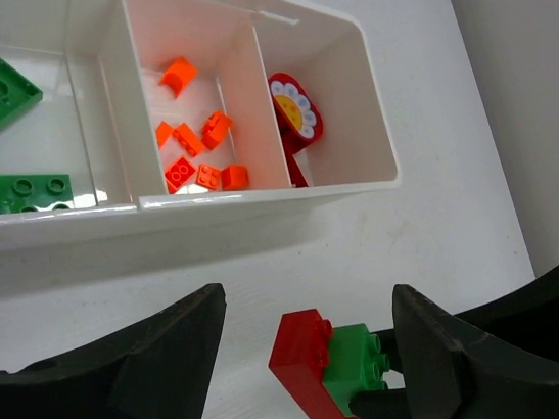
<question>If you convert top-origin pixel y to y-up coordinates using y' = height - y, which has the larger y', the long green lego at (24, 192) or the red lego at (298, 363)?
[A] the long green lego
[B] the red lego</question>
<answer>A</answer>
<question>Could the gripper sweep through the whole right half of the photo and hit the long green lego at (24, 192)?
[A] no
[B] yes</question>
<answer>A</answer>
<question>Listing the long green lego at (24, 192) and the green brick at (355, 370) by position from left to right, someone accidentally reversed the order. Which ended up last, the long green lego at (24, 192) or the green brick at (355, 370)?
[A] the green brick
[B] the long green lego</question>
<answer>B</answer>
